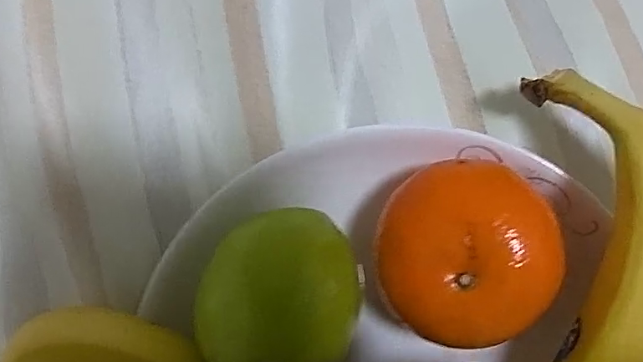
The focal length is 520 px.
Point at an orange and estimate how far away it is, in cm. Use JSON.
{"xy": [472, 262], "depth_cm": 14.1}
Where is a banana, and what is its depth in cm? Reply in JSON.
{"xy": [639, 300], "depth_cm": 13.6}
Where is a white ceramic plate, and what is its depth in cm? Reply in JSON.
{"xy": [346, 175], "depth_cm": 16.9}
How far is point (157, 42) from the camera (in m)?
0.162
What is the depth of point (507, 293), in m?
0.143
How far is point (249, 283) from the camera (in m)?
0.145
